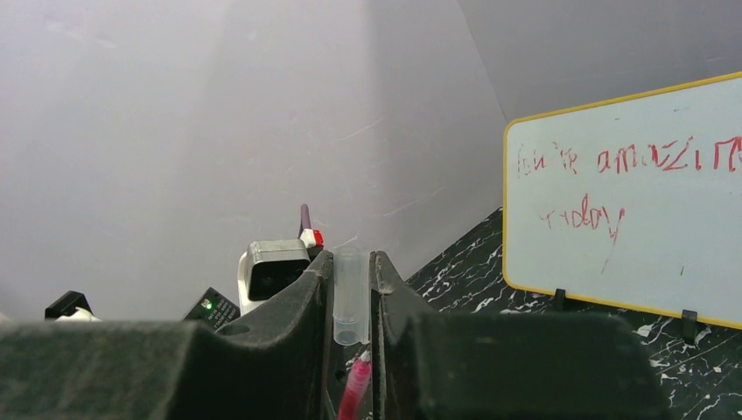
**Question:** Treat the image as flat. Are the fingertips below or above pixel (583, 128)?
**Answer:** Below

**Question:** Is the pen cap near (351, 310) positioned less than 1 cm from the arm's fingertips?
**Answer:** No

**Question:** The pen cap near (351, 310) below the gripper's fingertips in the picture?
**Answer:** Yes

